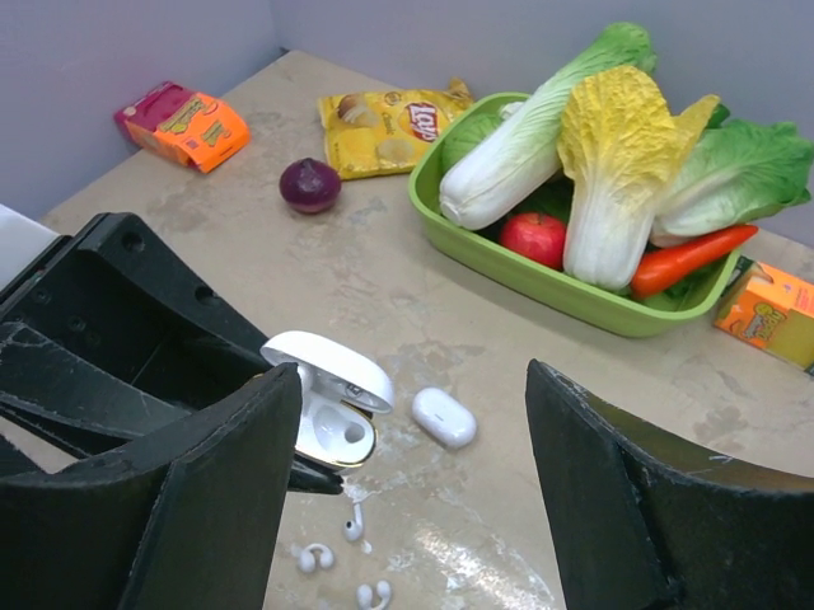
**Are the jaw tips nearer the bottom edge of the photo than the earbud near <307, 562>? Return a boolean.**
False

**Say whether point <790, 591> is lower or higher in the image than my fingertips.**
Lower

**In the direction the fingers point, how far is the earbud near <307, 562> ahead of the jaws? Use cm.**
2.2 centimetres

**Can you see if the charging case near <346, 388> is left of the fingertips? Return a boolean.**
True

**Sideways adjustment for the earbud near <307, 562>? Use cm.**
Left 8.9 centimetres

